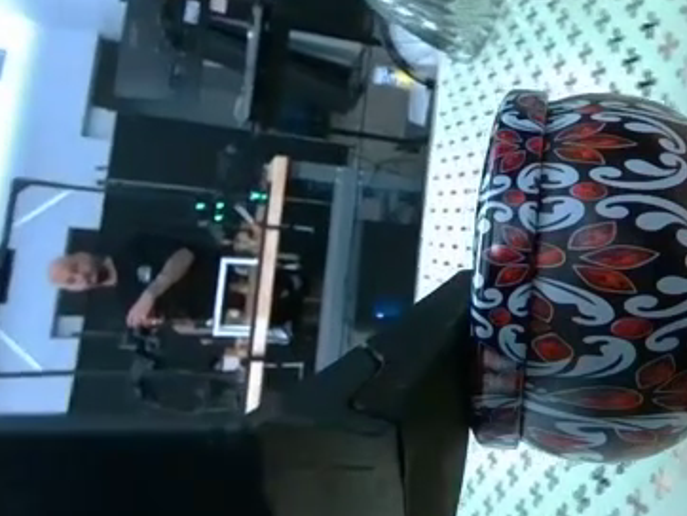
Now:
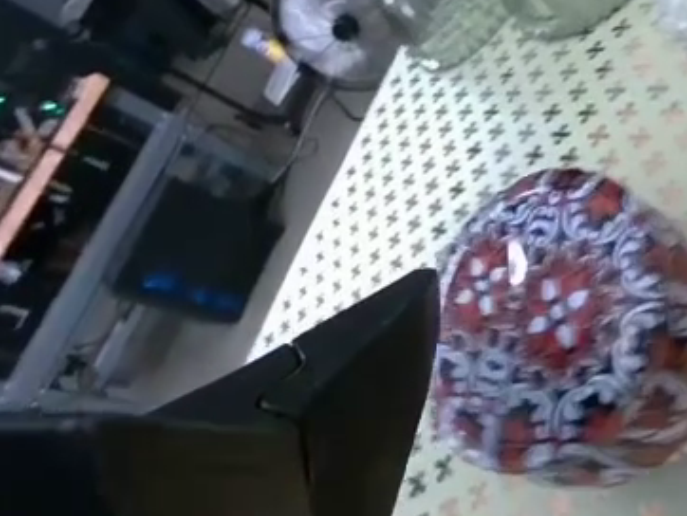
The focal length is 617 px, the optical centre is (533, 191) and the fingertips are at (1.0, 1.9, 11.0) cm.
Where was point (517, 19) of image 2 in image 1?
out of view
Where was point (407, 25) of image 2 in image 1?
[435, 34]
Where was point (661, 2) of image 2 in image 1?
out of view
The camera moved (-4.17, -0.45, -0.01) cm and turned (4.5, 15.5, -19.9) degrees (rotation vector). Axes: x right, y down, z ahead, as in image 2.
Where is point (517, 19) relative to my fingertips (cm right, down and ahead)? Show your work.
In image 1: out of view, so can't triangulate
Depth by eye ≈ 23.7 cm
Right of the camera = (x − centre x) × depth / focal length = (517 − 533) × 23.7 / 617 = -0.6 cm
Down from the camera = (y − centre y) × depth / focal length = (19 − 191) × 23.7 / 617 = -6.6 cm
Offset = (right, down, depth) − fingertips = (-0.6, -6.6, 23.7) − (1.0, 1.9, 11.0) = (-1.6, -8.5, 12.7) cm
Between the fingers? no
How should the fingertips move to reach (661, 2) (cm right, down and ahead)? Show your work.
In image 1: out of view, so can't triangulate
Depth by eye ≈ 18.0 cm
Right of the camera = (x − centre x) × depth / focal length = (661 − 533) × 18.0 / 617 = 3.7 cm
Down from the camera = (y − centre y) × depth / focal length = (2 − 191) × 18.0 / 617 = -5.5 cm
Offset = (right, down, depth) − fingertips = (3.7, -5.5, 18.0) − (1.0, 1.9, 11.0) = (2.7, -7.4, 7.0) cm
Between the fingers? no
